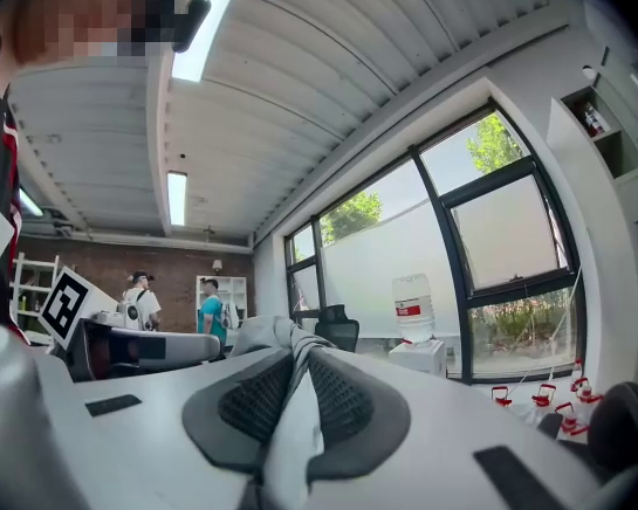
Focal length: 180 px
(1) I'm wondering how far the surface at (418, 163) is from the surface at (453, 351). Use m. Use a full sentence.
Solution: The distance from the surface at (453, 351) to the surface at (418, 163) is 1.89 metres.
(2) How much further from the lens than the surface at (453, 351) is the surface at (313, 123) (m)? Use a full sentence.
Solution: Behind the surface at (453, 351), at a greater camera distance, sits the surface at (313, 123), by 0.40 metres.
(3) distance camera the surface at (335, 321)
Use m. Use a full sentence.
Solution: The z-distance from the camera to the surface at (335, 321) is 1.79 metres.
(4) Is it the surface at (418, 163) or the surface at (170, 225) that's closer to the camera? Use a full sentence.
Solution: Weighing the surface at (418, 163) against the surface at (170, 225) for camera distance, the nearer is the surface at (418, 163).
